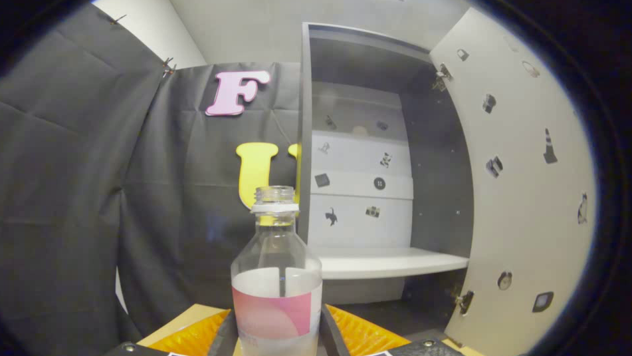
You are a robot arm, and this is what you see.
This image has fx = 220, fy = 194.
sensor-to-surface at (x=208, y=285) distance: 26 in.
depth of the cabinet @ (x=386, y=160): 27 in.
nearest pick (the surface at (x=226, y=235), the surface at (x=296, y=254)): The surface at (x=296, y=254).
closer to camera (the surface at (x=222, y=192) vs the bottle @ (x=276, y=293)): The bottle @ (x=276, y=293).
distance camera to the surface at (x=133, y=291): 21 in.
